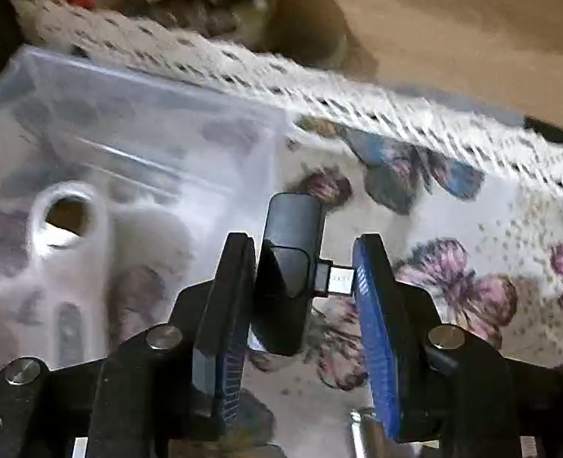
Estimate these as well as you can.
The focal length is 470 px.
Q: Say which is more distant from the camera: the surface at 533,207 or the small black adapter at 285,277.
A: the surface at 533,207
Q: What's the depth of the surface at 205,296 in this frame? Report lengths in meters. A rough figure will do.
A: 0.10 m
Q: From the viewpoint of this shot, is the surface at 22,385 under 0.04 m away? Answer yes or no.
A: no
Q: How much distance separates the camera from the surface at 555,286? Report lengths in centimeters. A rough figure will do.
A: 23 cm
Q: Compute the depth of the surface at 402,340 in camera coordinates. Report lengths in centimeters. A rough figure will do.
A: 8 cm
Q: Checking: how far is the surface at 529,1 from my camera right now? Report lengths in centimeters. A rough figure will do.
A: 26 cm
